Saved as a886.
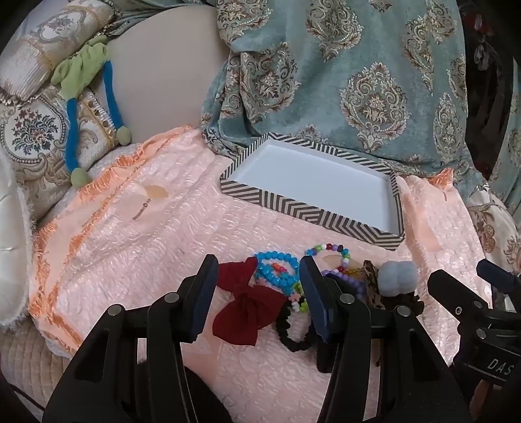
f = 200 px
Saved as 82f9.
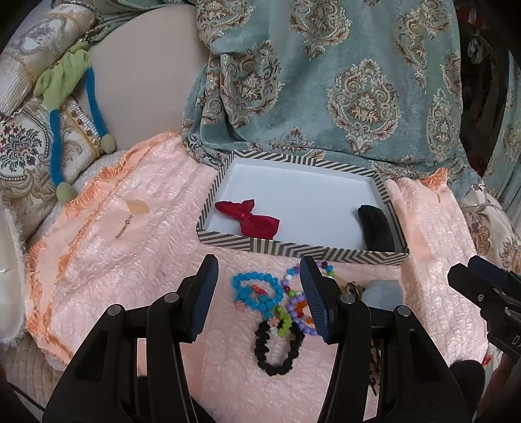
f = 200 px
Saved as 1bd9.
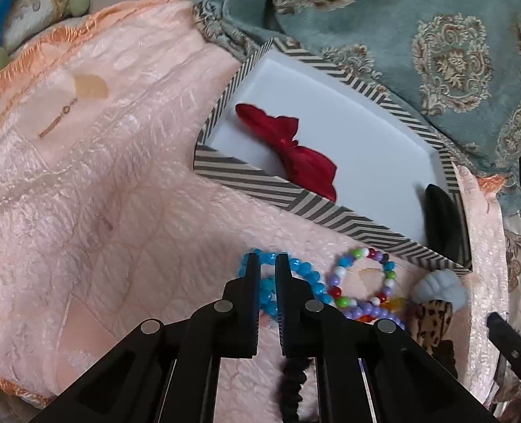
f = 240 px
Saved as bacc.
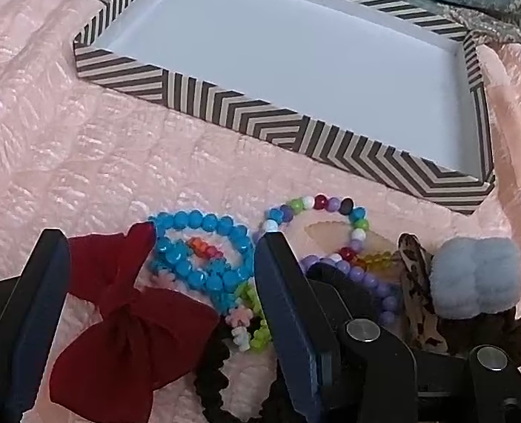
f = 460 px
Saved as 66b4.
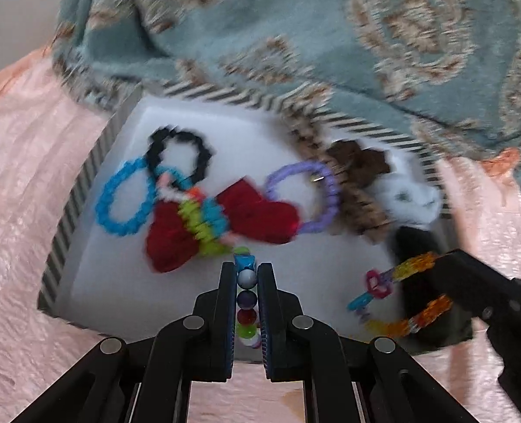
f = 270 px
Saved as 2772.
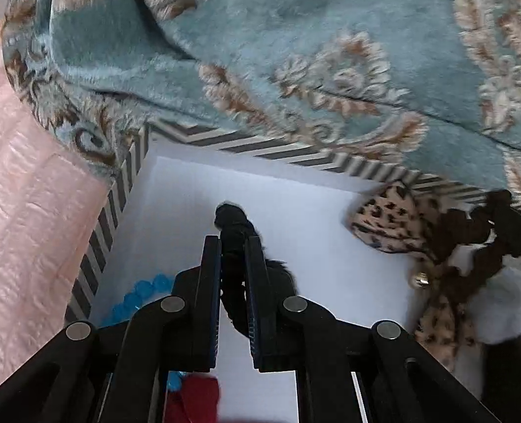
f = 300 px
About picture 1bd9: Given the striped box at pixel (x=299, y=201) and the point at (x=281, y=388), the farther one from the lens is the striped box at pixel (x=299, y=201).
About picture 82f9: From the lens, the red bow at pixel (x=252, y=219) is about 30.2 cm away.
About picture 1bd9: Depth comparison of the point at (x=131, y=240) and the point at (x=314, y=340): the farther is the point at (x=131, y=240).
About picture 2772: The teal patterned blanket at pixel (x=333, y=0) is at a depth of 18.1 cm.
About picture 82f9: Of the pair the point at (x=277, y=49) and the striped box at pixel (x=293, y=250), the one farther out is the point at (x=277, y=49).
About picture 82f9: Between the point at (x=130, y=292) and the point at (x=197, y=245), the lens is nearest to the point at (x=130, y=292).
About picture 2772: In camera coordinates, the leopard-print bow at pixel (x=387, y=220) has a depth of 18.2 cm.
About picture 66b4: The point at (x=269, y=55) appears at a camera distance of 28.2 cm.
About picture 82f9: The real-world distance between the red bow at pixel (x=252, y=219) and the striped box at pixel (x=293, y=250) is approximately 7.8 cm.
